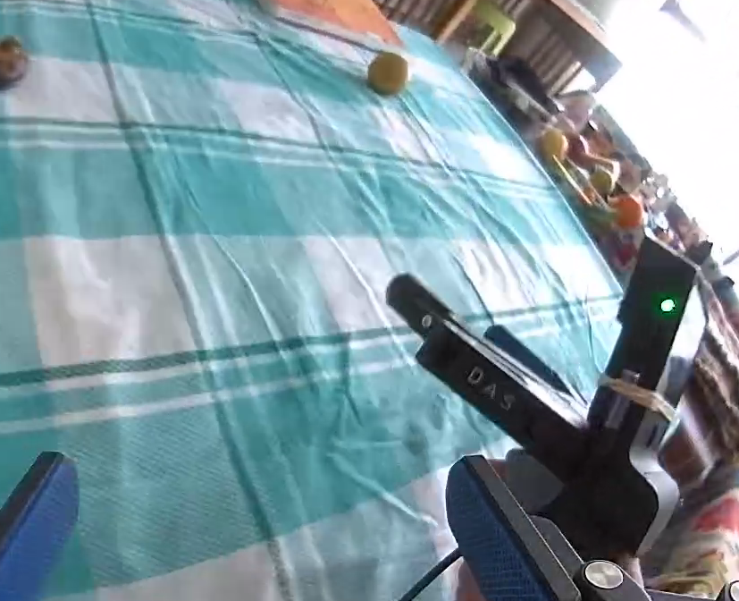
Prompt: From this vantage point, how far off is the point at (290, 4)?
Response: 568 mm

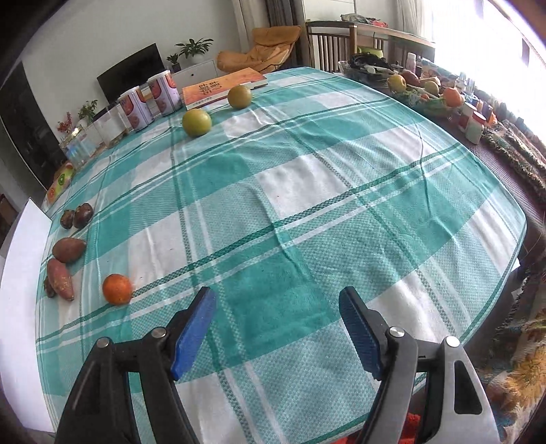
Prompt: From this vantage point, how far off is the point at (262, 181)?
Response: 224 mm

